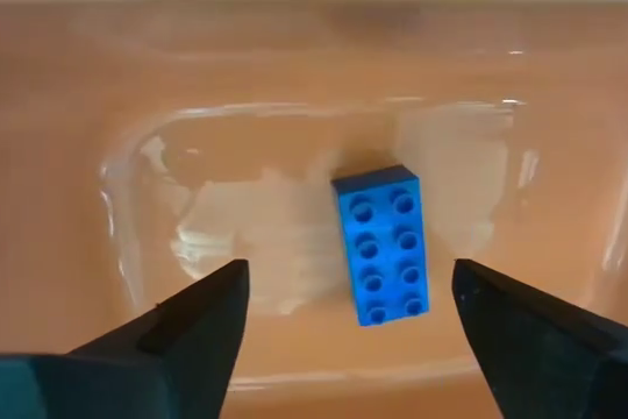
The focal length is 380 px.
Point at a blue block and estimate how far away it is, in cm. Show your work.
Location: (379, 243)
Opposite edges: (374, 171), (399, 317)
Span in the image = √((399 − 374)² + (317 − 171)²) = 148 px
Real span ≈ 6.9 cm
Depth = focal length × real span ÷ span in the image = 380 × 6.9 ÷ 148 = 17.7 cm
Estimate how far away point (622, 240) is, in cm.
19.6
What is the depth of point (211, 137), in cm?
15.6
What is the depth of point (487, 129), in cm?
17.0
